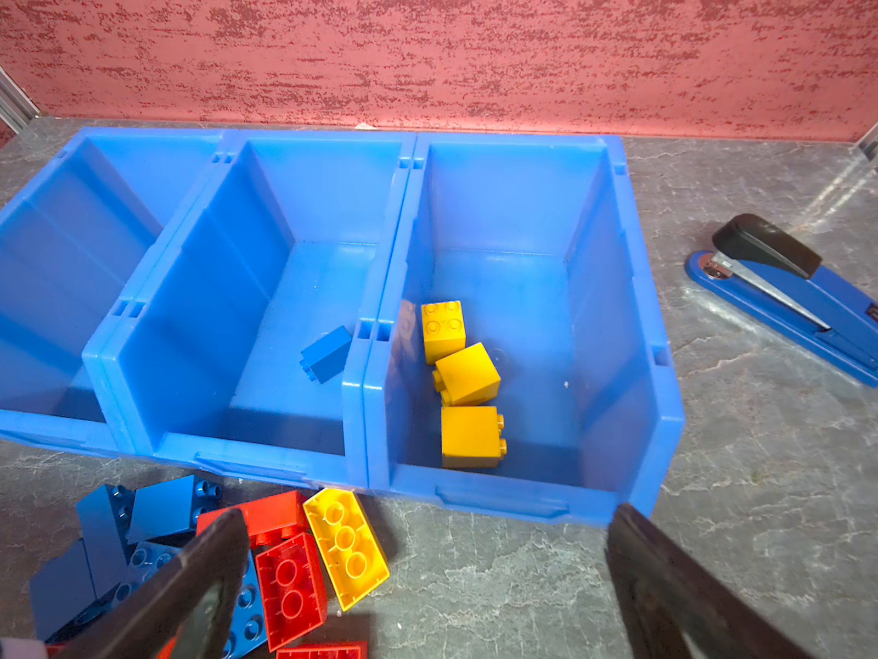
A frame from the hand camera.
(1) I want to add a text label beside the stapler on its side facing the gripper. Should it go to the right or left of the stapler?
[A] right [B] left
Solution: B
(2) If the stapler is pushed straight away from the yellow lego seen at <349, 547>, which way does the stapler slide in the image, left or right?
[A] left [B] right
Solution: B
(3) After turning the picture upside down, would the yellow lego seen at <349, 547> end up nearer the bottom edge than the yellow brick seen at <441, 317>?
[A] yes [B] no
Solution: B
